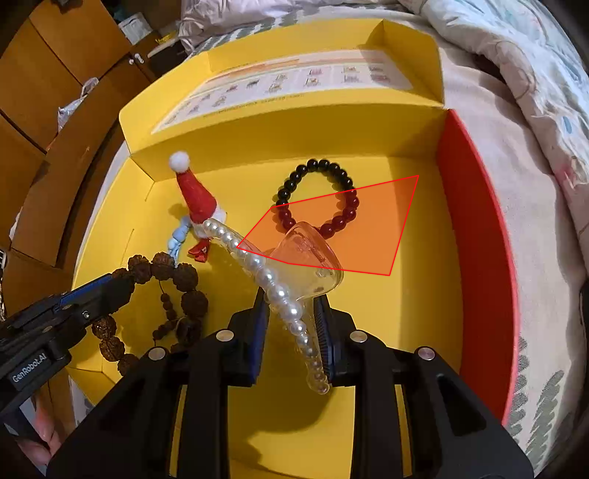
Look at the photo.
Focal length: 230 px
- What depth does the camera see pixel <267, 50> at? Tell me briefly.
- From the lens, pixel <267, 50> is about 28.6 cm away.
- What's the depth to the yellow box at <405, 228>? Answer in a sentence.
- The z-distance from the camera to the yellow box at <405, 228> is 13.9 cm.
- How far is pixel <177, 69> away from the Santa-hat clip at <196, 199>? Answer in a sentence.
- The Santa-hat clip at <196, 199> lies at a distance from pixel <177, 69> of about 27.3 cm.
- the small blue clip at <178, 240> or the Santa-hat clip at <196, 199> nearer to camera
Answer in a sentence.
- Out of the small blue clip at <178, 240> and the Santa-hat clip at <196, 199>, closest to the camera is the Santa-hat clip.
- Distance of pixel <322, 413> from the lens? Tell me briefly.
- Pixel <322, 413> sits 10.2 cm from the camera.
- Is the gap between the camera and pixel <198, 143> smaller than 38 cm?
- Yes.
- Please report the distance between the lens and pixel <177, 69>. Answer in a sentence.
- Relative to the camera, pixel <177, 69> sits at a depth of 24.8 cm.
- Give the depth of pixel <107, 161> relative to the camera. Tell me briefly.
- Pixel <107, 161> appears at a camera distance of 73.7 cm.
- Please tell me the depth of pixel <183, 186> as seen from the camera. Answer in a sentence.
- From the look of it, pixel <183, 186> is 14.1 cm from the camera.
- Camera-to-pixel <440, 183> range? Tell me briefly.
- Looking through the camera, pixel <440, 183> is about 14.7 cm away.
